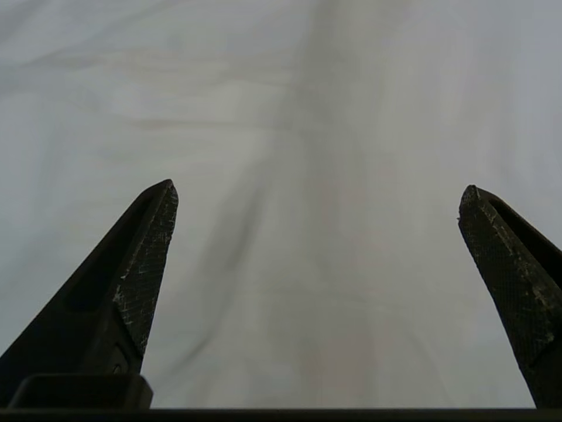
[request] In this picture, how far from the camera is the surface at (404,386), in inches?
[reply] 7.3 in
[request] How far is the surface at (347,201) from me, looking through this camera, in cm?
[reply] 23.1 cm
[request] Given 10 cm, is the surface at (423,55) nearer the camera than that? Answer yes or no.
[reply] no
